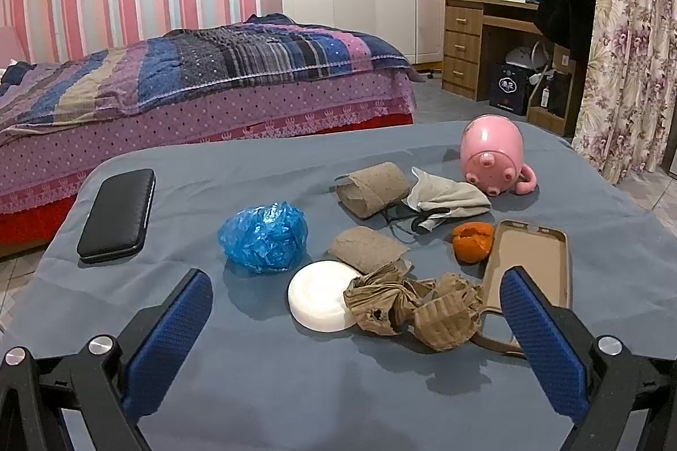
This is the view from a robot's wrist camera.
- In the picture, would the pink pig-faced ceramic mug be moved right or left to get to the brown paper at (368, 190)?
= left
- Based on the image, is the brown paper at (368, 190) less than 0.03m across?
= no
